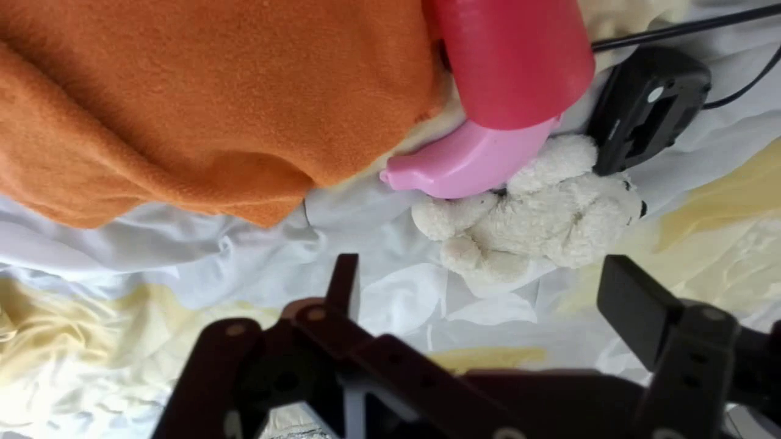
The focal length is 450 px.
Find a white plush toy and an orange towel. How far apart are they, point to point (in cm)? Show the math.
White plush toy: pixel (565, 211), depth ≈ 38.0 cm
Orange towel: pixel (210, 105), depth ≈ 18.9 cm
Difference in the image plane ≈ 22.7 cm
Depth difference = 38.0 - 18.9 = 19.1 cm
Total distance = √(difference in the image plane² + depth difference²) = √(22.7² + 19.1²) = 29.7 cm
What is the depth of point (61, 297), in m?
0.453
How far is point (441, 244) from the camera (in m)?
0.472
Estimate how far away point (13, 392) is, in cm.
53.2
